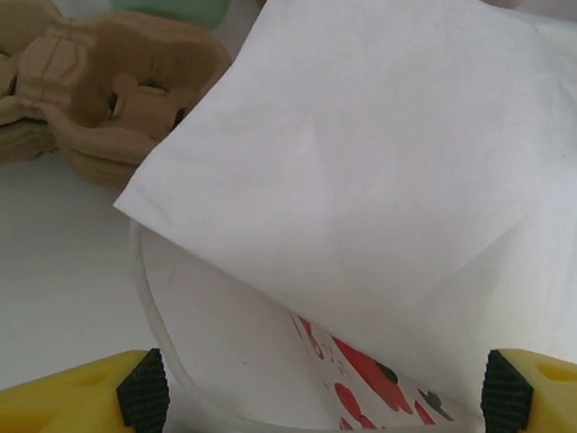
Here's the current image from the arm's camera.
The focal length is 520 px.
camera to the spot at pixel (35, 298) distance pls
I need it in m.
Its depth is about 0.357 m.
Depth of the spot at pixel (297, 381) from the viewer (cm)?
Looks like 35.9 cm.
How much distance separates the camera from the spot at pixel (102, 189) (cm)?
It's roughly 38.7 cm from the lens.
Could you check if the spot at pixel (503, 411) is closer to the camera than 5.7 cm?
no
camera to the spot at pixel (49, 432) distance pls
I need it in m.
About 0.068 m from the camera.
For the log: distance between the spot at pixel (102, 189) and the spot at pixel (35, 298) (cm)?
I'd say 8.8 cm.
